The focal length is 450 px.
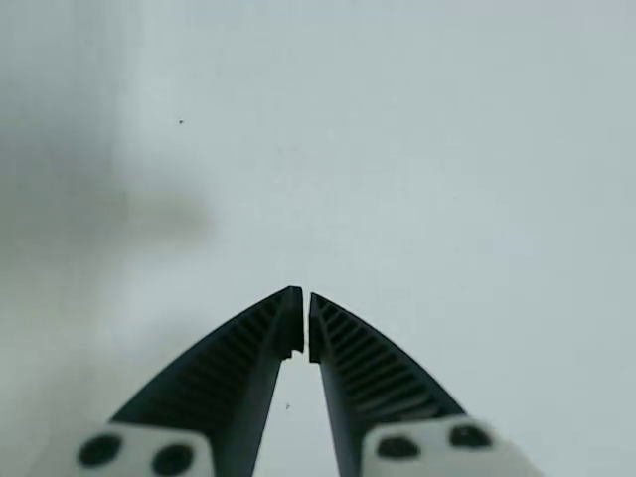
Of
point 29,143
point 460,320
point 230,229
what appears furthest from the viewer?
point 460,320

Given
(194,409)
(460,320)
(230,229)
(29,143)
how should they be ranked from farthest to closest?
(460,320), (230,229), (29,143), (194,409)

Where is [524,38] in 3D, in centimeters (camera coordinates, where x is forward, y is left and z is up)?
(18.7, -8.2, 8.4)

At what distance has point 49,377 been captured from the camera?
14.3 centimetres

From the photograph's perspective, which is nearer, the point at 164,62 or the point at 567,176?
the point at 164,62

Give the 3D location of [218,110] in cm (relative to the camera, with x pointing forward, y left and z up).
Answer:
(14.7, 3.6, 4.2)

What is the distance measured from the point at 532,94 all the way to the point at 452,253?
3.02 inches

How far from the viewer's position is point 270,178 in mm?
158

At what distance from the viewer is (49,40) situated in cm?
12.7

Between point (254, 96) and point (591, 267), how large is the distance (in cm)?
18.7

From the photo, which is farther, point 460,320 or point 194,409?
point 460,320

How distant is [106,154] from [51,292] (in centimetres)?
4.6

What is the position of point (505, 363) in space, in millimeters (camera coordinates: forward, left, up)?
(218, -86, -60)

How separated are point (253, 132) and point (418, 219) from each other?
7.6 centimetres

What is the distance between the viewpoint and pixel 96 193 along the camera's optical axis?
0.138 metres

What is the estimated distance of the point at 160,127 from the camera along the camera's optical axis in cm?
14.2

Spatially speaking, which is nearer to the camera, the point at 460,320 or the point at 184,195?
the point at 184,195

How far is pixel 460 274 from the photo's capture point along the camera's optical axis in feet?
0.648

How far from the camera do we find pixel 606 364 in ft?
0.813

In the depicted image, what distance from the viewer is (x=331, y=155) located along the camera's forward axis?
0.165 meters

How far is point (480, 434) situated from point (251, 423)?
46 millimetres

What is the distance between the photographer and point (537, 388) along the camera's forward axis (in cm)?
23.0

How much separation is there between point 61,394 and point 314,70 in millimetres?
137
